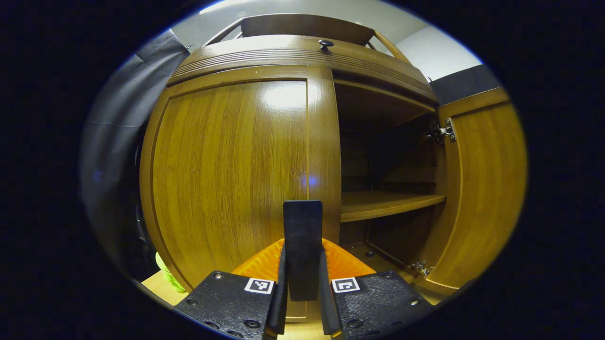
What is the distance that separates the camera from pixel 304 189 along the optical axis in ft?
0.501

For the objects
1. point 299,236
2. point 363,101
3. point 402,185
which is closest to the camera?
point 299,236

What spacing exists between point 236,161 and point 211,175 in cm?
3.4

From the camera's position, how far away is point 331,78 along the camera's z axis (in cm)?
16.3

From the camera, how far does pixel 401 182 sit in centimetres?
37.7

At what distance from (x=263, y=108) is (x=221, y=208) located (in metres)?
0.133

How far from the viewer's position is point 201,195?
0.139m

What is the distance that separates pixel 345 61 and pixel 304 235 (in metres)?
0.290

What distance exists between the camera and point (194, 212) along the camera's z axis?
5.35 inches

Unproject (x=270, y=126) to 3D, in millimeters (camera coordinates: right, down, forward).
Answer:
(-33, -56, 153)

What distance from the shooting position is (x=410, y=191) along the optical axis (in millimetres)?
337

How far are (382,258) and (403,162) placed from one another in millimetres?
386

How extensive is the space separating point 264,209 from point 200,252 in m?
0.115

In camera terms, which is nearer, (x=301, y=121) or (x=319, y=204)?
(x=319, y=204)

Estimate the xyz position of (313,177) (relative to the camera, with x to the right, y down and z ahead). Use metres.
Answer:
(0.012, 0.006, 0.150)

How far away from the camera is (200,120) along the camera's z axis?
0.467ft

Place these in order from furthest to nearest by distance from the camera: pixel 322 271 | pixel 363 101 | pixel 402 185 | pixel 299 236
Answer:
pixel 402 185 → pixel 363 101 → pixel 299 236 → pixel 322 271

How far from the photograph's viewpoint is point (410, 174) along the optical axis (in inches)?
13.42

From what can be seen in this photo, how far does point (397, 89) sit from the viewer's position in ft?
0.675

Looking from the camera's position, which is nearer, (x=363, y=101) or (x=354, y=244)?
(x=363, y=101)

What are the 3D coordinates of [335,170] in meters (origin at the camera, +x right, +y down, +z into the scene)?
(0.035, -0.002, 0.153)

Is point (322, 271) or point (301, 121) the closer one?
point (322, 271)

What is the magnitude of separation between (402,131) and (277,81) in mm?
387
